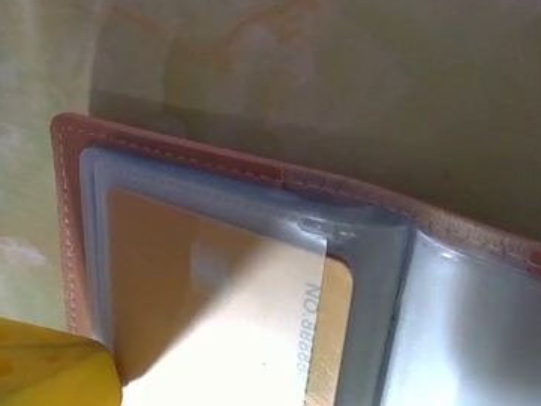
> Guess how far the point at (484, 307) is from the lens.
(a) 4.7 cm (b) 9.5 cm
(b)
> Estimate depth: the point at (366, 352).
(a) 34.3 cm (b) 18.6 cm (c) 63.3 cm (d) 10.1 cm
(d)
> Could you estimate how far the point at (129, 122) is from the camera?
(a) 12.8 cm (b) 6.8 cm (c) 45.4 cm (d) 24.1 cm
(a)
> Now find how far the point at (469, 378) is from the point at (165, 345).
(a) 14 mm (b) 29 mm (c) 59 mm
(c)
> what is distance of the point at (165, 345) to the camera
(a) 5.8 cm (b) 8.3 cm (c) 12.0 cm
(c)
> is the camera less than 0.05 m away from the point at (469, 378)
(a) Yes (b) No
(b)
